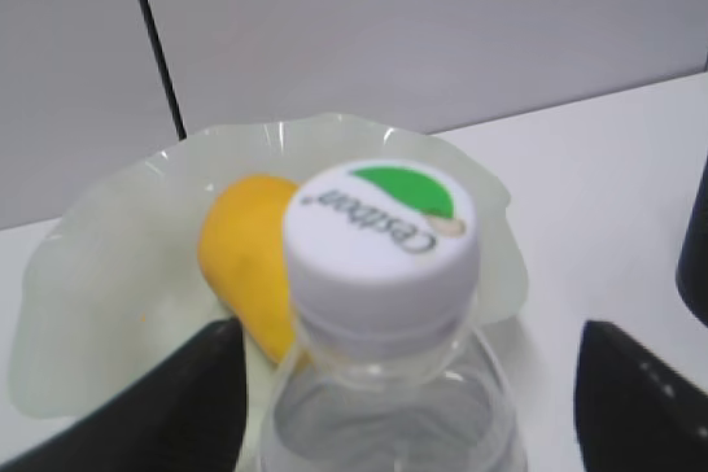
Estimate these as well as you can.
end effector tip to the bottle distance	1 cm.
